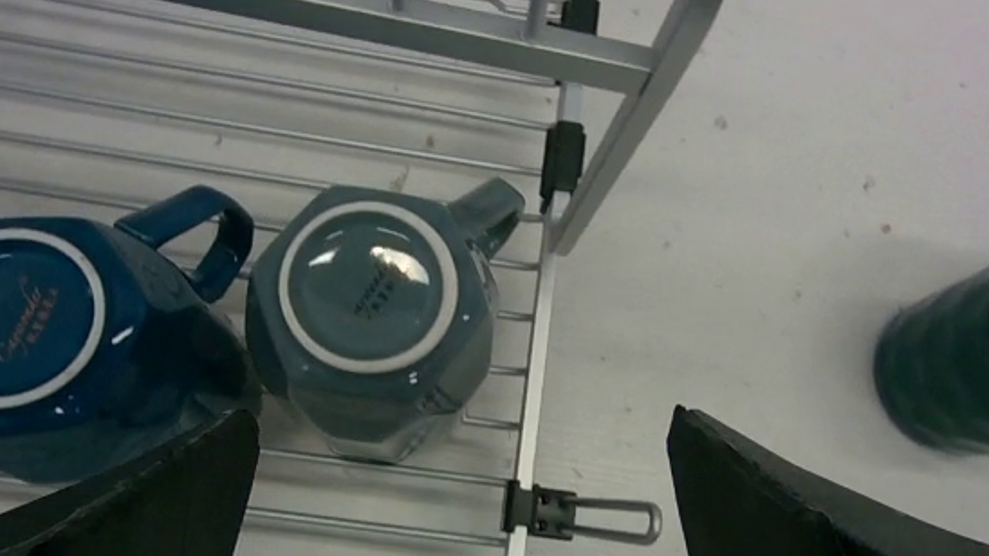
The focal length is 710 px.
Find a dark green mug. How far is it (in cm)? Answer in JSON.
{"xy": [966, 365], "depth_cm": 29.8}
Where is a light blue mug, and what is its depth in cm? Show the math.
Pixel: (372, 289)
Opposite edges: (252, 280), (492, 333)
Span in pixels = sqrt((492 - 252)**2 + (333 - 280)**2) = 246 px
Real span ~ 6.6 cm
Distance from the camera = focal length * real span / span in pixels = 710 * 6.6 / 246 = 19.0 cm
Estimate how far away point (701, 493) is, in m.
0.13
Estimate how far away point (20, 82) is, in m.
0.35
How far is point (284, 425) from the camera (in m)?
0.33
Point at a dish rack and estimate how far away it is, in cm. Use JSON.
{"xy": [109, 62], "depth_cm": 36.0}
